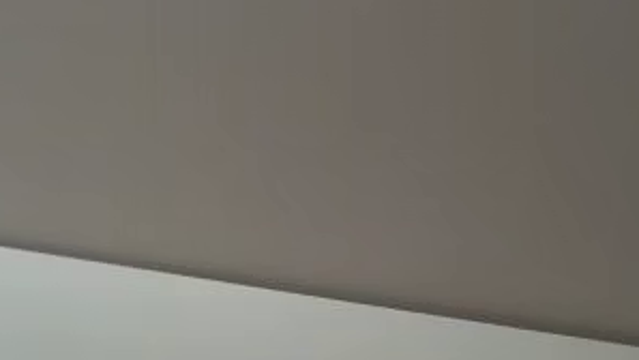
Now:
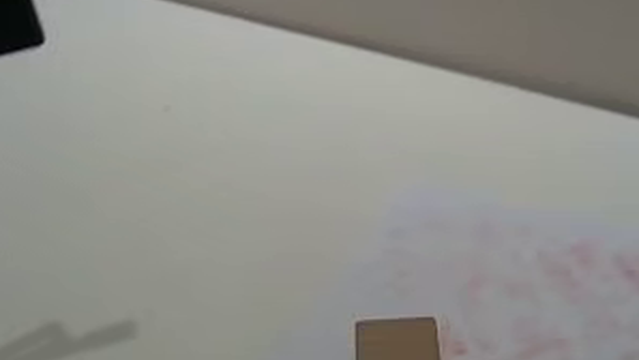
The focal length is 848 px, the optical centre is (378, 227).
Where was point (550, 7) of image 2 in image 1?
[223, 207]
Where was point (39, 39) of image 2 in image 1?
out of view
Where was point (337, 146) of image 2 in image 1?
[42, 347]
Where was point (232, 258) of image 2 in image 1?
out of view
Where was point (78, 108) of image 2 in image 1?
out of view
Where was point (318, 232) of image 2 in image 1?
out of view
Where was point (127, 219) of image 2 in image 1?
out of view
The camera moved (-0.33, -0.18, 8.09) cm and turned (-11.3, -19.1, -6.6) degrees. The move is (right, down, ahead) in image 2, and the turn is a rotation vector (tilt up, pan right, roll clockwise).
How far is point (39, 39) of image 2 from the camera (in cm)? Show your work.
In image 1: out of view, so can't triangulate
Depth by eye: about 19.7 cm
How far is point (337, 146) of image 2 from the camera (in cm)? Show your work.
In image 1: (42, 347)
Lens distortion: small
Corrected for the turn = (42, 347) rotated by (11.3, 19.1, 6.6) degrees = (341, 154)
Shift in y = 154 - 146 = 8 px, too small to triangulate
Depth by eye: about 47.2 cm
